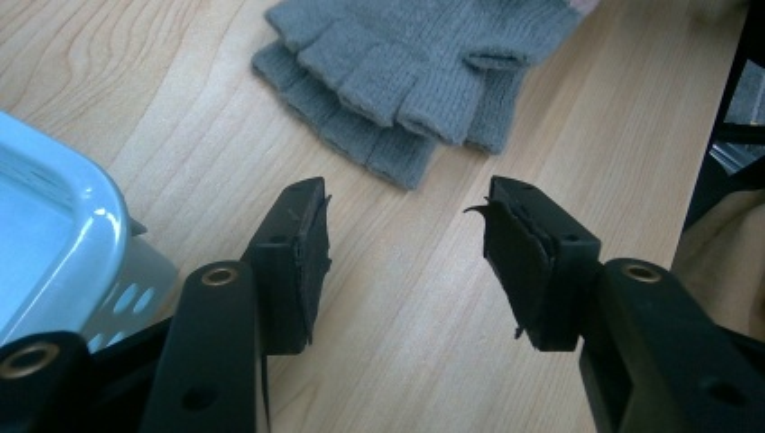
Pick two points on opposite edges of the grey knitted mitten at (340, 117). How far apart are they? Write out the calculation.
True size ~ 8.9 cm
Edges: (253, 62), (424, 170)
Size in the image = sqrt((424 - 253)**2 + (170 - 62)**2) = 202 px
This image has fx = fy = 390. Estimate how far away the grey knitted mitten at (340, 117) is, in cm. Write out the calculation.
Distance = focal length * true size / size in the image = 390 * 8.9 / 202 = 17.2 cm
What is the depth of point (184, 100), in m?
0.165
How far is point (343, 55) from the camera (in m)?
0.163
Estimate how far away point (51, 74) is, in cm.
15.6
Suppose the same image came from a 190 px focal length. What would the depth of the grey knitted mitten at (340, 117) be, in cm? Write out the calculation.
Distance = focal length * true size / size in the image = 190 * 8.9 / 202 = 8.4 cm
